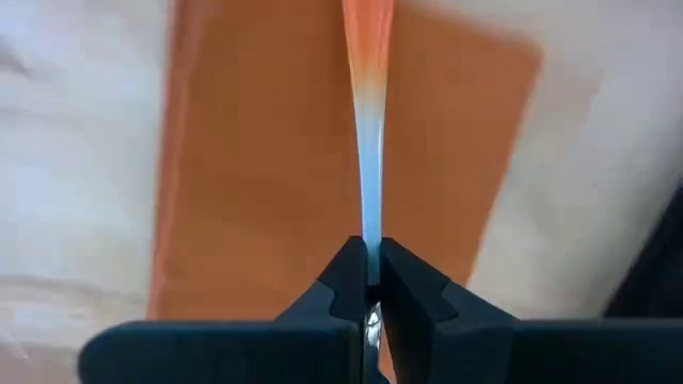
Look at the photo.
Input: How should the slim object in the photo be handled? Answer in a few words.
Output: Grip firmly so it doesn't twist or slip
Input: Which lies at the greater depth: the surface at <454, 175> or the slim orange-handled utensil @ <369, 127>? Return JSON.
Output: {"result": "surface at <454, 175>"}
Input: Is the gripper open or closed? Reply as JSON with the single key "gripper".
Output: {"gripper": "closed"}
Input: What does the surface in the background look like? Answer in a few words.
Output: Pale, with a flat orange-brown piece on it
